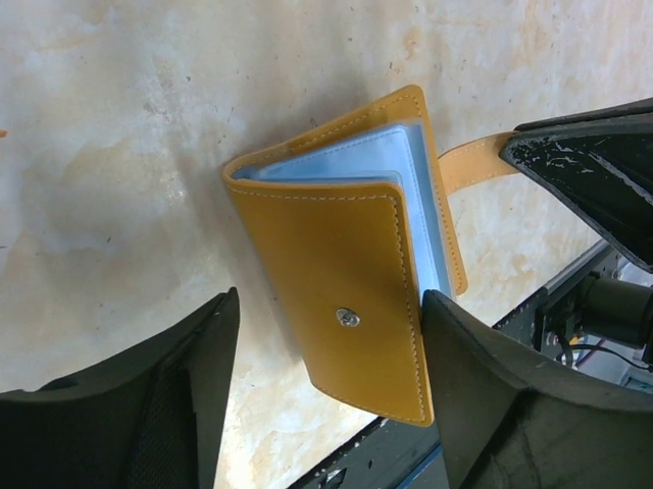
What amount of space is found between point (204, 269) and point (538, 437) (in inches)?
5.08

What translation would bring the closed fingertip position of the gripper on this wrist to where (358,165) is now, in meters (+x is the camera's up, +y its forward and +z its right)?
(0.047, 0.006, 0.011)

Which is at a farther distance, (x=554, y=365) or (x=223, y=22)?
(x=223, y=22)

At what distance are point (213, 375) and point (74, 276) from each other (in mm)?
58

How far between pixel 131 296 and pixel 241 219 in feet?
0.156

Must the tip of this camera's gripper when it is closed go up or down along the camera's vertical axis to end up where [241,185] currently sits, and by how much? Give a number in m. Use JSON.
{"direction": "up", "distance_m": 0.039}

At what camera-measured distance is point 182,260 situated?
159mm

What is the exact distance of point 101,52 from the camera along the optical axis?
127mm

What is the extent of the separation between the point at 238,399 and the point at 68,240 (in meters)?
0.098

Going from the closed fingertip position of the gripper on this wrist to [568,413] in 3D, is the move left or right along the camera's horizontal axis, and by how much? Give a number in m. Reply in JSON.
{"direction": "right", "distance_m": 0.031}

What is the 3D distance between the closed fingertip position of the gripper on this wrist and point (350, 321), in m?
0.014

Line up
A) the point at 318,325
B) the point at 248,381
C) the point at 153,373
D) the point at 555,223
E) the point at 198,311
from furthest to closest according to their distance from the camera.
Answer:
the point at 555,223, the point at 248,381, the point at 318,325, the point at 198,311, the point at 153,373

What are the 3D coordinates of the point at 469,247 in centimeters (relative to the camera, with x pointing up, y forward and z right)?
(-0.2, 29.7, 9.7)

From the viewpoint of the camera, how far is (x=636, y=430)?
45 mm

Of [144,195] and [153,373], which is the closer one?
[153,373]

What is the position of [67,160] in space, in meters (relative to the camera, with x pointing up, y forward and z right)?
(0.025, 0.128, -0.076)

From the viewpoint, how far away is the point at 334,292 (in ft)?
0.508

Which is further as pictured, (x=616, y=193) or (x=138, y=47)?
(x=616, y=193)

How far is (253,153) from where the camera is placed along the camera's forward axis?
16.5cm

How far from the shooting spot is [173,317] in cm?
16.2

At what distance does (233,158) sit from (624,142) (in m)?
0.152

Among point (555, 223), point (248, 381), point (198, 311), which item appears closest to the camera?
point (198, 311)

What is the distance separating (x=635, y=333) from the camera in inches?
16.01

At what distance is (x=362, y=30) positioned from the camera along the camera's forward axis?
191mm

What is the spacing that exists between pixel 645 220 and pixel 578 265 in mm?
294

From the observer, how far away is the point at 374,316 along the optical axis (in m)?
0.149

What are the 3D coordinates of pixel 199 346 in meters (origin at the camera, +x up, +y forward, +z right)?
(-0.024, 0.104, -0.030)
